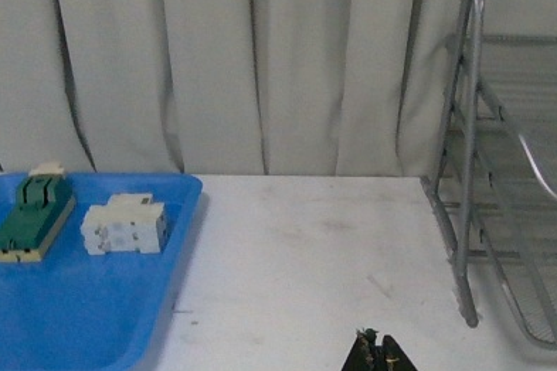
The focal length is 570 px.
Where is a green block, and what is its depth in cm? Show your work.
Position in the image: (33, 220)
Endpoints: (14, 206), (60, 230)
Apparent span = √((60 - 14)² + (230 - 206)²) = 52 px
Real span ≈ 5.3 cm
Distance from the camera = focal length · real span / apparent span = 570 · 5.3 / 52 = 58.1 cm
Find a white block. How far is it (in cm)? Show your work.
Position in the image: (122, 225)
Endpoints: (82, 225), (166, 222)
Apparent span = √((166 - 82)² + (225 - 222)²) = 84 px
Real span ≈ 8.0 cm
Distance from the camera = focal length · real span / apparent span = 570 · 8.0 / 84 = 54.3 cm
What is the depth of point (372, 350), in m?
0.093
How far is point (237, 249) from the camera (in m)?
0.593
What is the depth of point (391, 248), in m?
0.597
